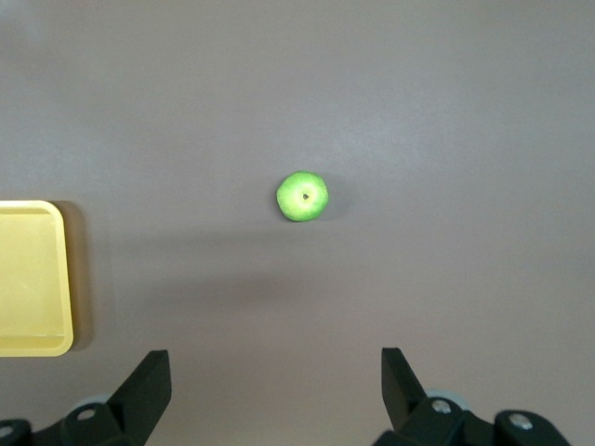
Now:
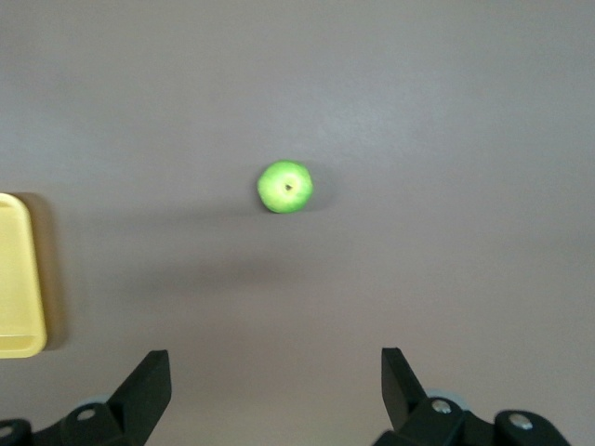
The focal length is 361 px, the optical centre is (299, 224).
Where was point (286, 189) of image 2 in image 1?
[304, 198]
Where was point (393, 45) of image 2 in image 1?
[404, 66]
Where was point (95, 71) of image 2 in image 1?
[129, 90]
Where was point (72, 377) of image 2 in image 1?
[95, 378]
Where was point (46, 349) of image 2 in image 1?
[72, 350]
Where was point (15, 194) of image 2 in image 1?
[52, 202]
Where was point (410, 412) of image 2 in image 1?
on the gripper
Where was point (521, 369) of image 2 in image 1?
[534, 379]
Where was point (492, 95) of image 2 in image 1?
[498, 111]
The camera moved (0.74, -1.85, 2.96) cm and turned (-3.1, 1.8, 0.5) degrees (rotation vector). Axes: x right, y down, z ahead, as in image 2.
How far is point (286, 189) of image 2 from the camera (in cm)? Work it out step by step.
In image 1: (304, 198)
Lens distortion: small
With the camera's turn undone = (304, 198) rotated by (3.1, -1.8, -0.5) degrees = (292, 178)
Shift in y = 178 − 189 = -11 px
Pixels from centre = 178 − 224 = -46 px
Depth = (focal length × move down − pixels from centre × move ahead) ÷ shift = (361 × (-1.85) − (-46) × 2.96) ÷ (-11) = (-667.85 − (-136.16)) ÷ (-11) = -531.69 ÷ (-11) = 48.3 cm
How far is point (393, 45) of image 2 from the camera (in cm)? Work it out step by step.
In image 1: (404, 66)
Lens distortion: small
With the camera's turn undone = (404, 66) rotated by (3.1, -1.8, -0.5) degrees = (393, 43)
Shift in y = 43 − 45 = -2 px, too small to triangulate
Depth ≈ 52.0 cm
